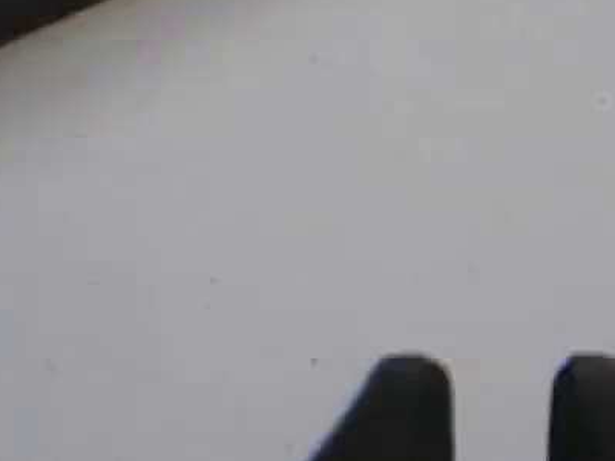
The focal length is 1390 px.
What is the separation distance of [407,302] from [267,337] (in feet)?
0.09

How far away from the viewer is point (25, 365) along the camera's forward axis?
0.890 feet

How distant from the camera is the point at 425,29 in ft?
0.81

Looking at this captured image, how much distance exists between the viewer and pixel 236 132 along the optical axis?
10.12 inches

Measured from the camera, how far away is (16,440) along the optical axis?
27.4 centimetres

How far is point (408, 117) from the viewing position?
25.1 centimetres

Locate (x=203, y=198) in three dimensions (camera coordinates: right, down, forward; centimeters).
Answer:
(-1.9, -0.6, 26.0)

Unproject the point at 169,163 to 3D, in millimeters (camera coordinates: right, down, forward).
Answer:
(-25, -12, 260)

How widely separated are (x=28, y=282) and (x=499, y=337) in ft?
0.29

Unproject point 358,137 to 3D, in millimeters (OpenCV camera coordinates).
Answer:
(9, -17, 253)

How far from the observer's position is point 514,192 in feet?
0.82

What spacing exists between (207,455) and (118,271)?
3.8 centimetres

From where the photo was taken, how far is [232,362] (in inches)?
10.42

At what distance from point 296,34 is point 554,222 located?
0.190ft

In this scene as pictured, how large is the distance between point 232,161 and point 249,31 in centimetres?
2.4

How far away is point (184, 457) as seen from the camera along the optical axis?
0.27 meters

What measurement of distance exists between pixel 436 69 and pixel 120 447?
0.302ft

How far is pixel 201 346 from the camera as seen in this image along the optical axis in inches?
10.43
